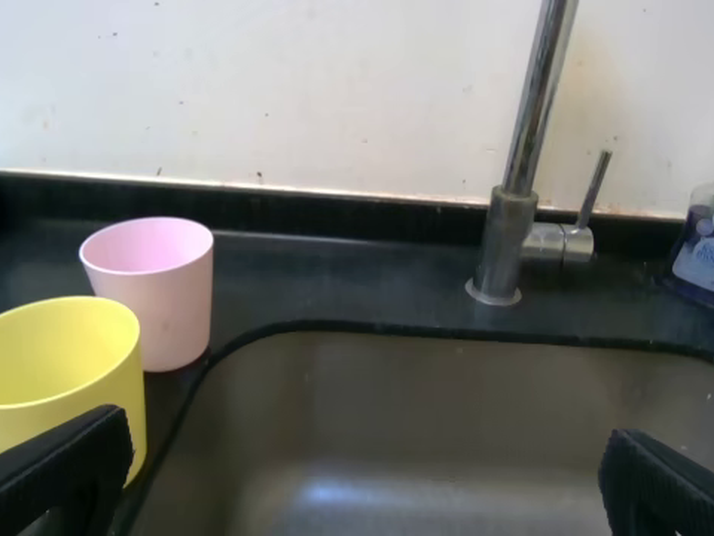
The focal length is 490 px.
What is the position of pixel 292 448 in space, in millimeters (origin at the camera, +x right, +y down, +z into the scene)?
(-54, 152, 410)

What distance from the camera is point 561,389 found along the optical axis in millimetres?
396

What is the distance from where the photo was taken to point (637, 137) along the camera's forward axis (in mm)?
465

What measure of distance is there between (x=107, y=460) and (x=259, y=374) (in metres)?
0.28

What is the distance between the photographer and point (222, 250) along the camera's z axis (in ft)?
1.50

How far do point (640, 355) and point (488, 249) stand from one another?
144mm

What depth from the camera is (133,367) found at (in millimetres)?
223

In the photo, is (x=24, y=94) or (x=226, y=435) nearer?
(x=226, y=435)

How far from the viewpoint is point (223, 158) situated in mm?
474

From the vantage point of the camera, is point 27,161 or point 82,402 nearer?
point 82,402

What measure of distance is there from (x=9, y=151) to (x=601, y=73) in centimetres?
56.5

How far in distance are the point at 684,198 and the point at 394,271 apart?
0.32 meters

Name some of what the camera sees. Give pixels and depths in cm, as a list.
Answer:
- steel sink (488, 432): 41.8 cm
- faucet (531, 149): 36.6 cm
- yellow cup (45, 378): 25.0 cm
- pink cup (155, 291): 27.7 cm

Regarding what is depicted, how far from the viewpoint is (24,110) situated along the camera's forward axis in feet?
1.50

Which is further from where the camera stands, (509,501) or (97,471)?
(509,501)

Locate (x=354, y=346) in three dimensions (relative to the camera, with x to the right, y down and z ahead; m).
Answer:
(-0.001, 0.061, 0.380)

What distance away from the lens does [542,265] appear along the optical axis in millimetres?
465

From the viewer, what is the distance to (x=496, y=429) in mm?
416
